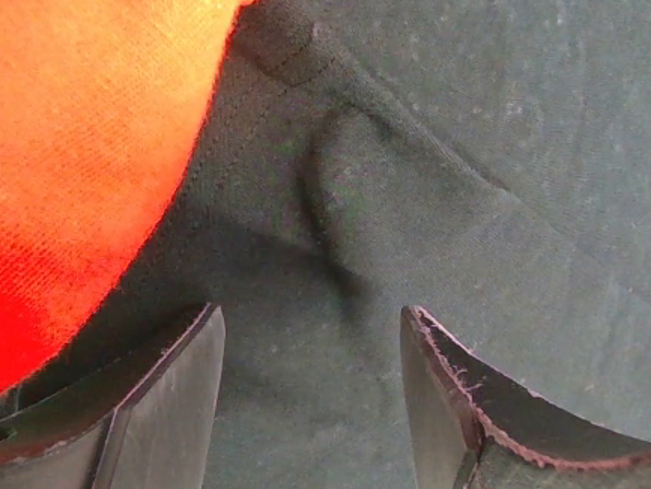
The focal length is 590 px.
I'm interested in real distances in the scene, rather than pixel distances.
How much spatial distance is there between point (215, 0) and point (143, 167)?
2.1cm

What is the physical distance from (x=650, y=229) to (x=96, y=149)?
0.24 m

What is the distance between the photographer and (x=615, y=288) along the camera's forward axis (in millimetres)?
244

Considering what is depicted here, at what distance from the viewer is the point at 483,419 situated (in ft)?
0.26

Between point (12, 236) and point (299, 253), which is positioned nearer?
point (12, 236)

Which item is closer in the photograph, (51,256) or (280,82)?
(51,256)

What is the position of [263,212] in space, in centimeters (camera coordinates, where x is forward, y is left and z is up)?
(15.1, 1.6, 0.8)

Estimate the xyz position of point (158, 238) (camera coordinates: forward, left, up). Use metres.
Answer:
(0.141, 0.040, 0.002)

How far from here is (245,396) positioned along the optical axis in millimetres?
169

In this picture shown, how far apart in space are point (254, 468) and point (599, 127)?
165 millimetres

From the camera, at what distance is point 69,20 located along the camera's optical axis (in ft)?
0.20

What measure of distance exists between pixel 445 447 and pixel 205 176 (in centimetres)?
8.4

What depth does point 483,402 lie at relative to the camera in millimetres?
85

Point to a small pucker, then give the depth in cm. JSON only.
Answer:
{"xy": [336, 163], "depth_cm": 15.7}

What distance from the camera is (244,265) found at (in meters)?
0.15

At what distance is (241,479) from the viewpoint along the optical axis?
178 mm

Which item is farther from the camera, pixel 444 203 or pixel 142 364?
pixel 444 203

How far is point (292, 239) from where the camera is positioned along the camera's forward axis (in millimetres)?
158
